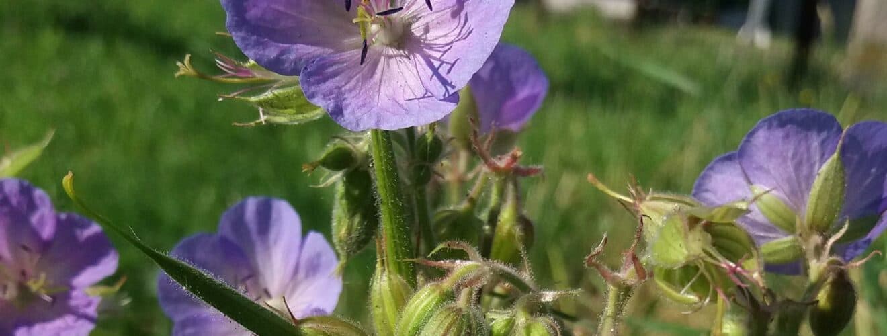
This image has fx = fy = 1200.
Operator: farther from camera: the purple flower at x=509, y=89 or the drooping petal at x=374, y=89? Answer in JSON.
Robot: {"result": "purple flower"}
Operator: Report the point-to-point distance between the purple flower at x=509, y=89 and the drooping petal at x=374, y=89. (Unit: centimeters) A rough figure will do. Answer in JSON.
Robot: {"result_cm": 4}
Operator: Can you tell how far the seed pod at x=353, y=214 is from the camera (centimeters)? A rough figure will do. Answer in JSON.
Robot: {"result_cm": 15}
Operator: Estimate the distance between the camera and the green stem at x=391, y=207. (Unit: centimeters) A rough figure will do. Answer in JSON.
Robot: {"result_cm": 14}
